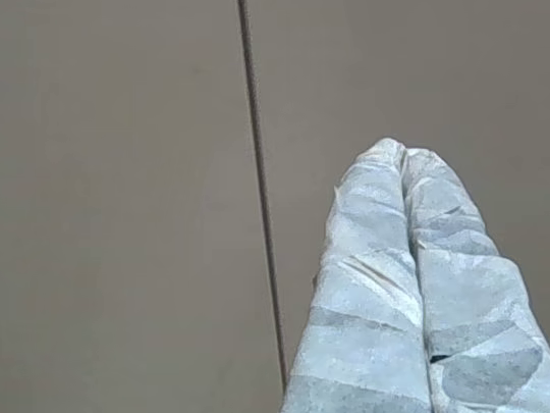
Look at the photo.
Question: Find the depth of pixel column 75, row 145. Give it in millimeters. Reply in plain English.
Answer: Measured from the camera, pixel column 75, row 145 is 437 millimeters away.

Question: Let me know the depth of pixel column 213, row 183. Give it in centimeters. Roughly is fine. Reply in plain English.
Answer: The z-distance from the camera to pixel column 213, row 183 is 46 centimeters.

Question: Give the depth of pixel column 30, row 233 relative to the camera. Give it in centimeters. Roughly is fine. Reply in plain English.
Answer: The estimated depth of pixel column 30, row 233 from the camera is 49 centimeters.

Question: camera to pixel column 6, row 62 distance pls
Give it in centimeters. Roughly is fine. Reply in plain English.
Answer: In camera coordinates, pixel column 6, row 62 has a depth of 40 centimeters.

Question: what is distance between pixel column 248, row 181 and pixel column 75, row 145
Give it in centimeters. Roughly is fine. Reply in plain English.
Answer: Pixel column 248, row 181 and pixel column 75, row 145 are 11 centimeters apart.

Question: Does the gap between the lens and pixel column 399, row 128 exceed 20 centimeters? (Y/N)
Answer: Y.

